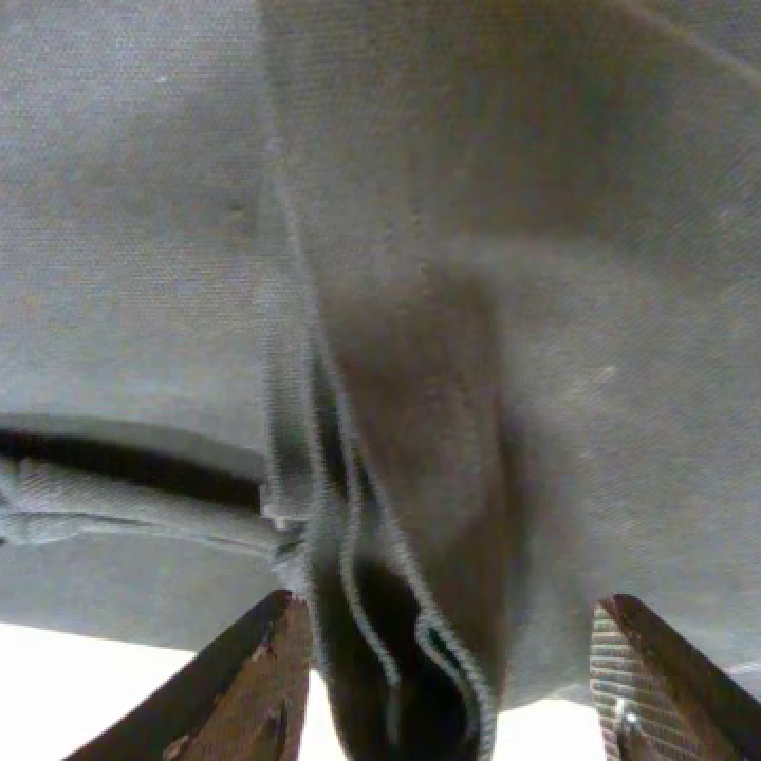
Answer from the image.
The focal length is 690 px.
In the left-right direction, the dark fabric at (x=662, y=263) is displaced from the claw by 4 centimetres right.
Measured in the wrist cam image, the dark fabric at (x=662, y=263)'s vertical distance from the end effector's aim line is 4 centimetres up.
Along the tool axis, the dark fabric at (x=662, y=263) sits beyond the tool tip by 5 centimetres.
